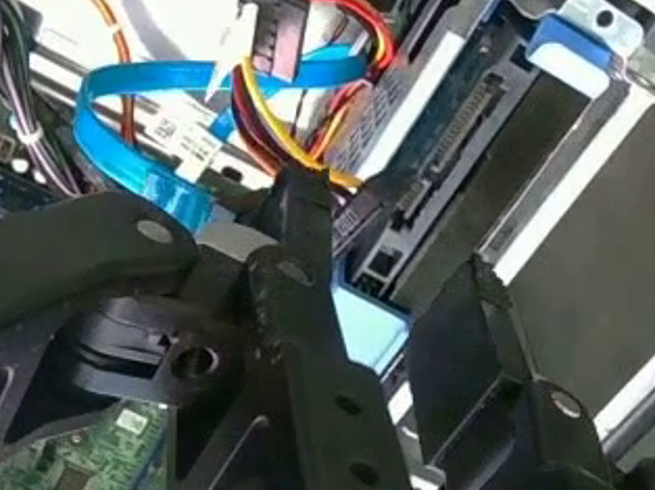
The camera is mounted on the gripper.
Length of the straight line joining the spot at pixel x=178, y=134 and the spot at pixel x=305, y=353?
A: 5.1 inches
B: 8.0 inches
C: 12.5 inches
B: 8.0 inches
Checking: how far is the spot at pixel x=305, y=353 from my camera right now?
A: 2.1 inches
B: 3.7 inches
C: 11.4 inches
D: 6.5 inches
B: 3.7 inches
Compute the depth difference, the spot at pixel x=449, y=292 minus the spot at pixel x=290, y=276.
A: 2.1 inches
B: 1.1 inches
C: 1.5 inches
C: 1.5 inches
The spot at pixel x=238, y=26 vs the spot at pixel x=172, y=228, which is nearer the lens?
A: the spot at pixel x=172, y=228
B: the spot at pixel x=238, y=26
A: the spot at pixel x=172, y=228
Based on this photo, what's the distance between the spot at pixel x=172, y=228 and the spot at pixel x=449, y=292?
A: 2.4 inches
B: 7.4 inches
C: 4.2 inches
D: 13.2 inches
A: 2.4 inches
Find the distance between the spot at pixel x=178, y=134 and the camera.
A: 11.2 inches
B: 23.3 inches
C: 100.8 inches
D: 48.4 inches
A: 11.2 inches
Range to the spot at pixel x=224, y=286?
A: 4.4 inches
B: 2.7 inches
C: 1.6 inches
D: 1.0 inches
A: 4.4 inches
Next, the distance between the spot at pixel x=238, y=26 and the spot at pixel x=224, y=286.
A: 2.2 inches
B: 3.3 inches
B: 3.3 inches
